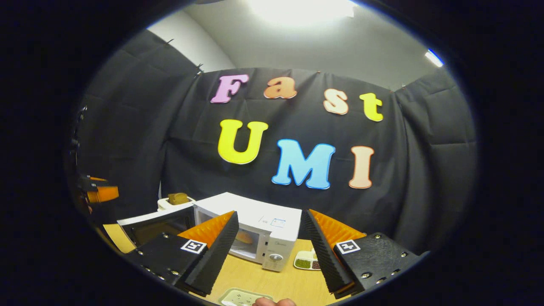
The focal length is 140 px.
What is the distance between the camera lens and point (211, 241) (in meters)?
0.078

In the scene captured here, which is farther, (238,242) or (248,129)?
(248,129)

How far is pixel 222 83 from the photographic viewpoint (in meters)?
0.893

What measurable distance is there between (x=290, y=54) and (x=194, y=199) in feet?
8.235

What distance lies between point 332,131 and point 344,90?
0.420 metres

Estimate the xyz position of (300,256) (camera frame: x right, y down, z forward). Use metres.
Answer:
(0.122, 0.496, 0.427)

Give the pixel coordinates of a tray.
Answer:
(308,261)

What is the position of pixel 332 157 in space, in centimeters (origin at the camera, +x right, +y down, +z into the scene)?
(34.6, 1.3, 73.8)

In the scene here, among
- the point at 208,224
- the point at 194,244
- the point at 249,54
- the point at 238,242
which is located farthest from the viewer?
the point at 249,54

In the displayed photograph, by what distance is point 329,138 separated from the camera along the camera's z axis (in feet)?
2.485

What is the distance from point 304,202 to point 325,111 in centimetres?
64.9

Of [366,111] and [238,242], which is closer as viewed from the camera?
[238,242]

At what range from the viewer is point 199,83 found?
2.962ft

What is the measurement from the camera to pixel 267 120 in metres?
0.810

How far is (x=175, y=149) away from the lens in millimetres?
824

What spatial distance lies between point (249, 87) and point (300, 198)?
921 mm

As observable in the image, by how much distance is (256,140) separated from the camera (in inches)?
31.16

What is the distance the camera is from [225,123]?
2.751 feet
